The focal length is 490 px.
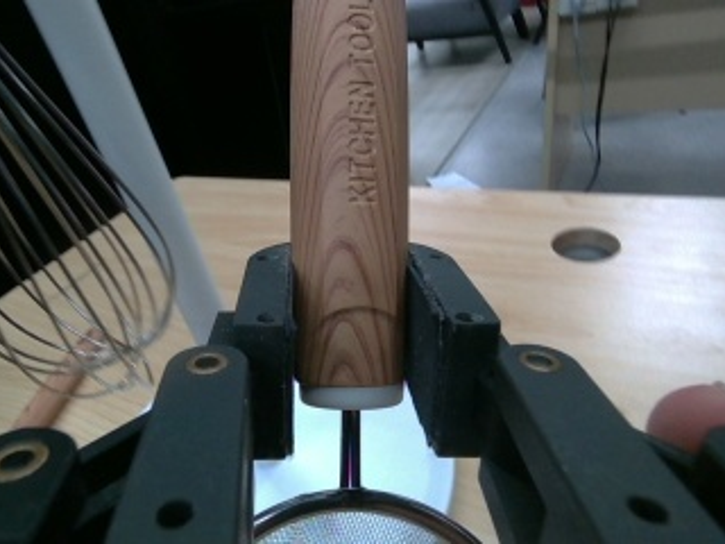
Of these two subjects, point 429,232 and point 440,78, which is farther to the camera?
point 440,78

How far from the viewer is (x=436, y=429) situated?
8.2 cm

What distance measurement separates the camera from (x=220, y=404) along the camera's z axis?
0.201 ft

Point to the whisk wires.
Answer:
[21,227]

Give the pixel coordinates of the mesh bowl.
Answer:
[350, 529]

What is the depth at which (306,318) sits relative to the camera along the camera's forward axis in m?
0.094

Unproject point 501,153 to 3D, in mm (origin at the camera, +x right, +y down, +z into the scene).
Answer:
(569, -491, 2087)

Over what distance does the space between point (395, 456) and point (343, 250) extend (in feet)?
0.687

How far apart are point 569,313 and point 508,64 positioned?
304.1cm

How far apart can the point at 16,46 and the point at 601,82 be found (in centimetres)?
144.8

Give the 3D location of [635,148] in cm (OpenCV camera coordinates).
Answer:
(101.2, -46.1, 192.5)

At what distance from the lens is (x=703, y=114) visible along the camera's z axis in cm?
204.5

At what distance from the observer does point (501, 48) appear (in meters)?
3.049

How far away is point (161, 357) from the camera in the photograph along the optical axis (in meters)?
0.384

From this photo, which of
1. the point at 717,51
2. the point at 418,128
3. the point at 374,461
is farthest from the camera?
the point at 418,128

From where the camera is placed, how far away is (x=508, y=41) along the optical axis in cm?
331.1

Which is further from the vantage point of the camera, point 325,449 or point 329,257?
point 325,449

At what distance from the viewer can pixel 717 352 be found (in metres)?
0.310

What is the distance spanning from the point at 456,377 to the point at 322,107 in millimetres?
55
